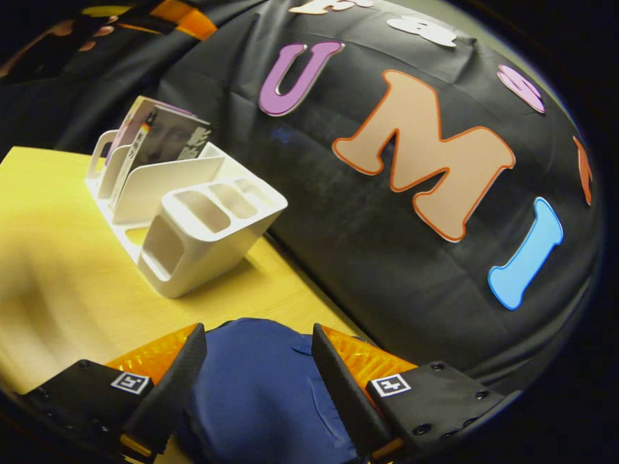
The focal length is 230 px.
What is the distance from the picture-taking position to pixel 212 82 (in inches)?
21.73

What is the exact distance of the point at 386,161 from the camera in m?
0.451

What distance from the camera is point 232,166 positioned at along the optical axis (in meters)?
0.453

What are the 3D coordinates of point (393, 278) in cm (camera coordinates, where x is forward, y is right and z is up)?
(49.1, 20.0, -12.2)

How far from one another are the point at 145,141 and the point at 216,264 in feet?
0.866

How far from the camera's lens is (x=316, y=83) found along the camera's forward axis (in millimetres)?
458

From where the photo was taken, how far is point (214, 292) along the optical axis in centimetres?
35.2

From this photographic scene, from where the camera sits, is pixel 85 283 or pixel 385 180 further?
pixel 385 180

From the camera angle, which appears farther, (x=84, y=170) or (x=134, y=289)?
(x=84, y=170)

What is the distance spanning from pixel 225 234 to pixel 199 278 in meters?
0.108

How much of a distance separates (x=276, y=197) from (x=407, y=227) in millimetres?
289

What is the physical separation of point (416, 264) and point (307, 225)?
0.950 feet

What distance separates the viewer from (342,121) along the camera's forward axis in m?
0.470

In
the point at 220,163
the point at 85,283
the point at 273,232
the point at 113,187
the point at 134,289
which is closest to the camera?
the point at 85,283

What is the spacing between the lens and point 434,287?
44.6 centimetres

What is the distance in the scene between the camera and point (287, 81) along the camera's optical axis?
475 millimetres

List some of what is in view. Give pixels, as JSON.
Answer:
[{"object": "schoolbag", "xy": [258, 402]}]

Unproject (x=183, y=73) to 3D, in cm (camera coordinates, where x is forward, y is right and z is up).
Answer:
(53.2, -42.7, 68.3)
